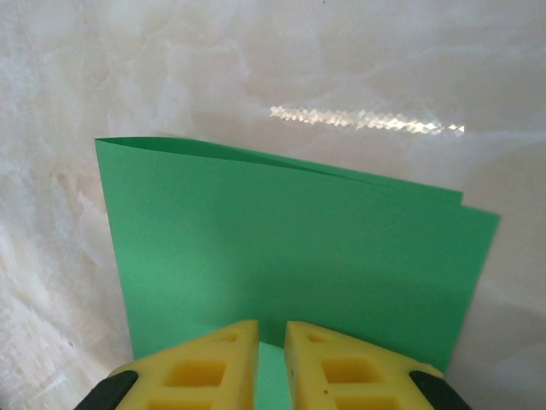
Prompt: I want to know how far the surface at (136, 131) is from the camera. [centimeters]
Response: about 10.6 cm

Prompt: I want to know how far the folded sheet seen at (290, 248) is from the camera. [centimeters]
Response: about 8.2 cm

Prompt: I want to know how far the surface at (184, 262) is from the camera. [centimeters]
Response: about 10.3 cm

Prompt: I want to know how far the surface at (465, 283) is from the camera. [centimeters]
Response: about 6.3 cm

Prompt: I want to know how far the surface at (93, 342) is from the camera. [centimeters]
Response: about 16.6 cm

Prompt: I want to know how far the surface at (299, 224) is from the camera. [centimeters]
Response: about 7.9 cm

